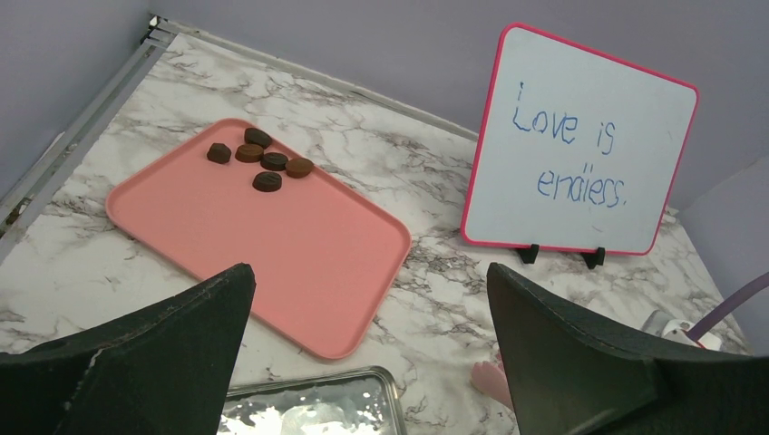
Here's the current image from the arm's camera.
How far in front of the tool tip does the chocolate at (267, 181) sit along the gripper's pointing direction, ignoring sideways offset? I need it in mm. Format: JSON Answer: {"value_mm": 274}
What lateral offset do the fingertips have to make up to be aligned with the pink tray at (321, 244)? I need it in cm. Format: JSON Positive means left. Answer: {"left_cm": 7.3}
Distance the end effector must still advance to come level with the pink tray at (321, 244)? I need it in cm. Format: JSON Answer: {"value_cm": 20.9}
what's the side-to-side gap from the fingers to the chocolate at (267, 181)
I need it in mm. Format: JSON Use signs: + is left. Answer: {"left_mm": 141}
